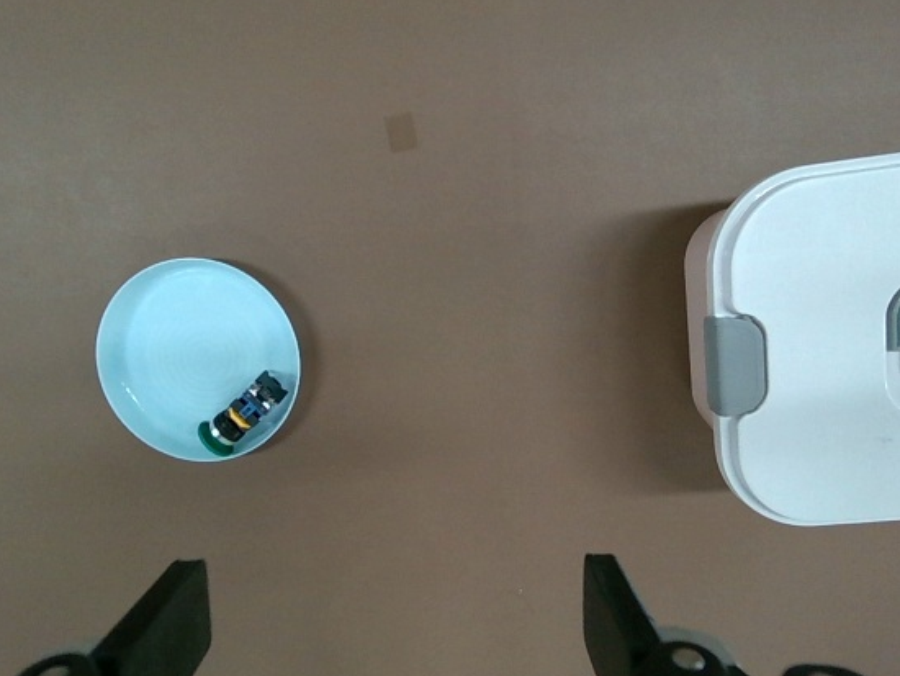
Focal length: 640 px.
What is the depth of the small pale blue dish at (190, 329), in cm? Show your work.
Real size ≈ 18.4 cm
Edges: (97, 360), (300, 360)
Size in pixels = 300 − 97 = 203 px
Depth = focal length × real size ÷ size in pixels = 640 × 18.4 ÷ 203 = 58.0 cm
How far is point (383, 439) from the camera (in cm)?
58.2
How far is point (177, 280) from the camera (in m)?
0.563
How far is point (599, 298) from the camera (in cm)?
55.2
